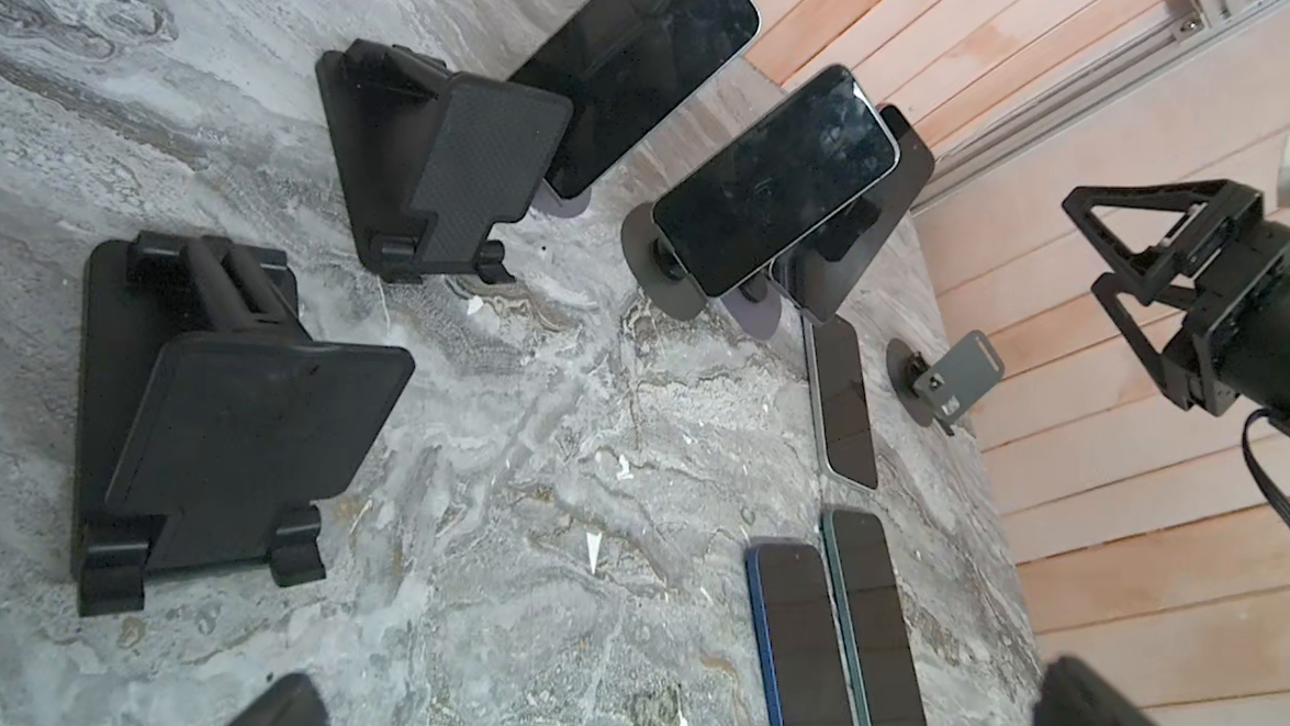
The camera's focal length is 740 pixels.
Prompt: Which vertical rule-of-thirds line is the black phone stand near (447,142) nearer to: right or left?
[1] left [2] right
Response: [1] left

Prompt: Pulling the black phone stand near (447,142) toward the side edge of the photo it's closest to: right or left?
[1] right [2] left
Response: [2] left

